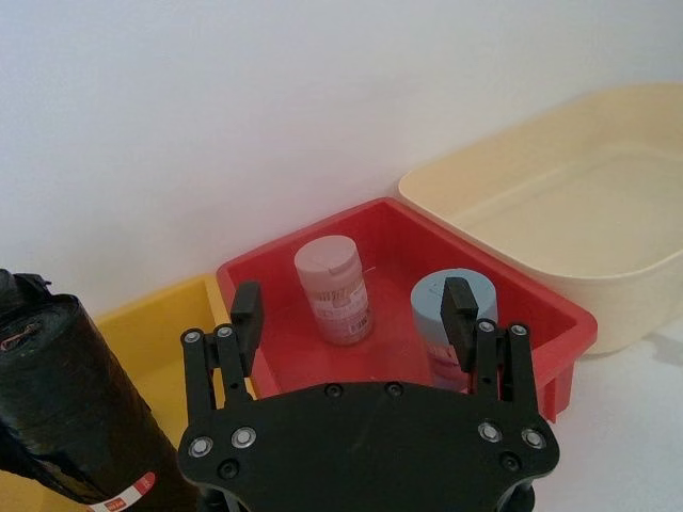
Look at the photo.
Give me the width of the pink jar at (334, 288), please. [cm]

4.6 cm

Which is nearest the camera out of the pink jar at (334, 288) and the blue-lidded jar at (427, 303)?

the blue-lidded jar

How long would the pink jar at (334, 288) be if I held it up to a ruler? [cm]

9.2 cm

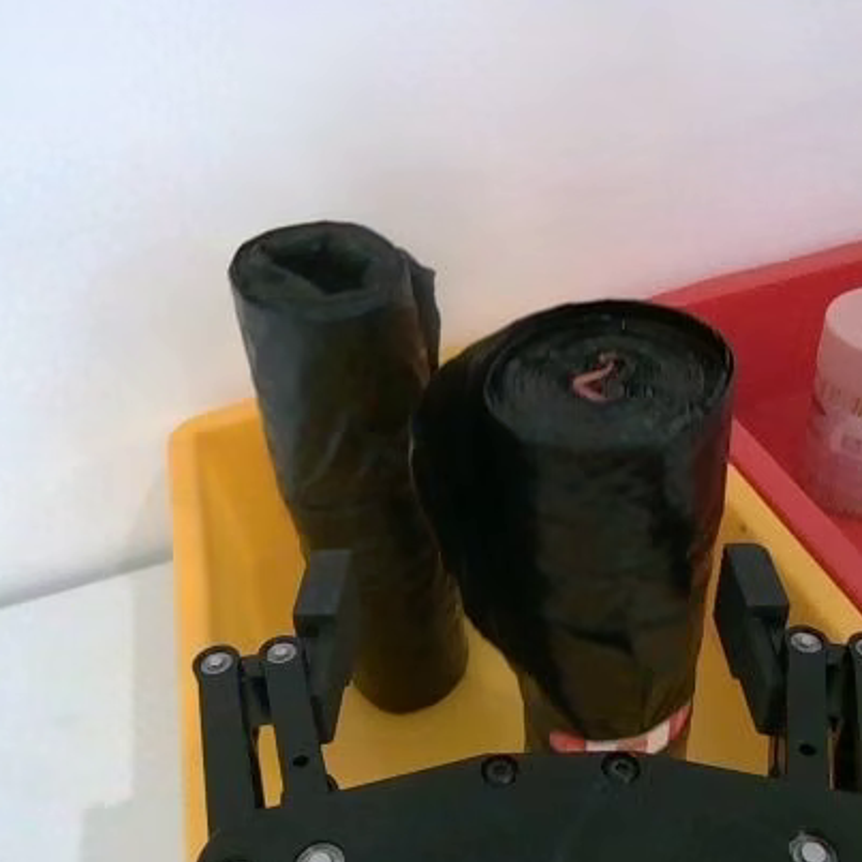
Give me the width of the garbage bag, please. [cm]

5.7 cm

How long would the garbage bag be if I held it up to a ruler? [cm]

8.6 cm

